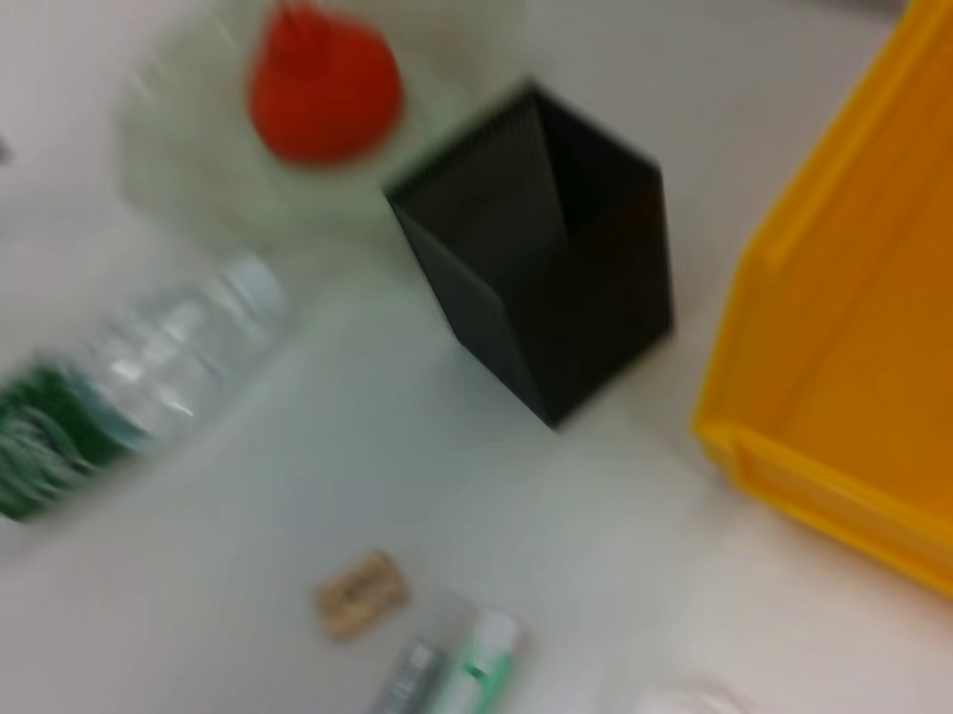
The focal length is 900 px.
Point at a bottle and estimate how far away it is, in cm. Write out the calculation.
Location: (137, 383)
Edges: (100, 324), (165, 442)
Size in the image = sqrt((165 - 100)**2 + (442 - 324)**2) = 135 px
True size ~ 6.1 cm
Depth = focal length * true size / size in the image = 900 * 6.1 / 135 = 40.7 cm
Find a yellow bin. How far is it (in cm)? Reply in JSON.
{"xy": [825, 409], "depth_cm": 35.1}
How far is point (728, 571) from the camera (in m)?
0.33
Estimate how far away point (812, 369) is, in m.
0.36
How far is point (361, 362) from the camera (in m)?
0.41
